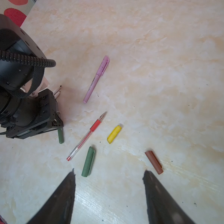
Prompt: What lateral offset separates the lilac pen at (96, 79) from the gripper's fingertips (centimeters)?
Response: Left by 3.0 centimeters

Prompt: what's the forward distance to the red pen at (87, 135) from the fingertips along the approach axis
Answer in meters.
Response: Approximately 0.175 meters

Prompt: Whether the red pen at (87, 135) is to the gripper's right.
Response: Nope

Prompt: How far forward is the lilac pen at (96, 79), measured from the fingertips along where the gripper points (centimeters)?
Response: Approximately 27.0 centimeters

